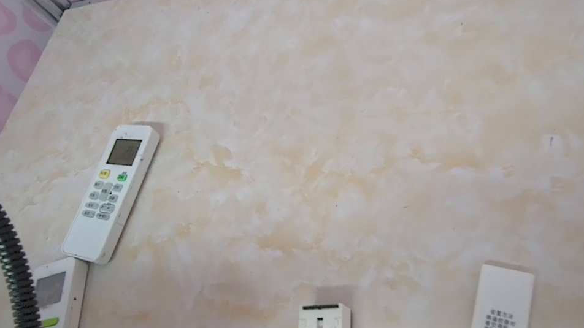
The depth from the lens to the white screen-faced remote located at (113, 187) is 38.8 centimeters.
